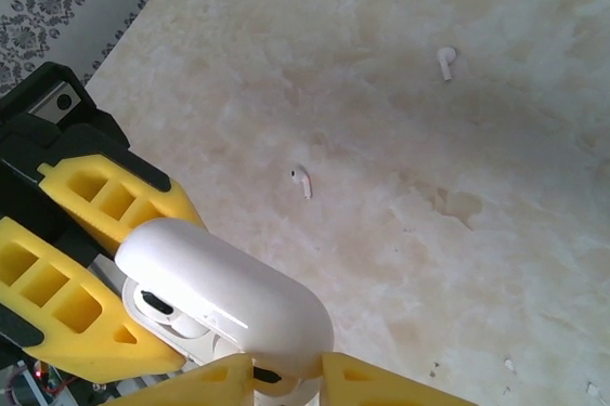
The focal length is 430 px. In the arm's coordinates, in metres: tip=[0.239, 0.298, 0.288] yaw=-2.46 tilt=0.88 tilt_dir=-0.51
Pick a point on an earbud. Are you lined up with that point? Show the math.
Earbud: pixel (446, 54)
Spot straight below the gripper: (286, 374)
Error right in the picture ≈ 0.048 m
Error up in the picture ≈ 0.272 m
Picture right, in the arm's axes = (cos(yaw), sin(yaw)) = (cos(-2.46), sin(-2.46)) = (-0.777, -0.630)
Picture up, in the arm's axes = (-sin(yaw), cos(yaw)) = (0.630, -0.777)
Move = error right × picture right + error up × picture up = 0.048 × (-0.777, -0.630) + 0.272 × (0.630, -0.777) = (0.134, -0.242) m
New position = tip + move = (0.239, 0.298) + (0.134, -0.242) = (0.373, 0.056) m
Distance to move = √(0.134² + (-0.242)²) = 0.277 m
Lined up (within 0.02 m)? 0.277 ≥ 0.02, so no
